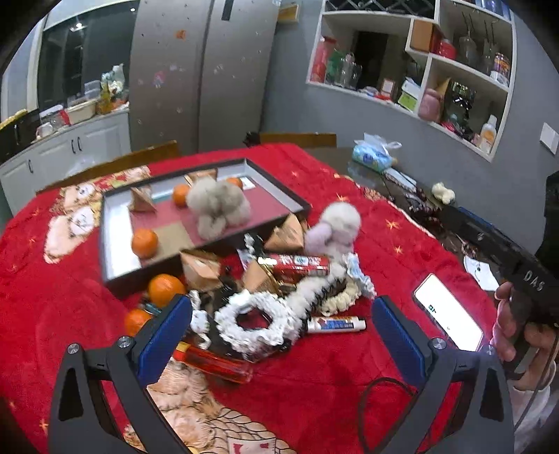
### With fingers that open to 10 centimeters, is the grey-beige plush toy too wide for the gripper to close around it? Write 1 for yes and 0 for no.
0

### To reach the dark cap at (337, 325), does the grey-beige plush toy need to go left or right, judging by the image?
Right

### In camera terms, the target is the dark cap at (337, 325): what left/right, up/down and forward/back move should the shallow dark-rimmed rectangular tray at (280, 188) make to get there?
6.4 centimeters to the right / 18.5 centimeters down / 17.0 centimeters back

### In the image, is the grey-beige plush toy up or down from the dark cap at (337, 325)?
Up

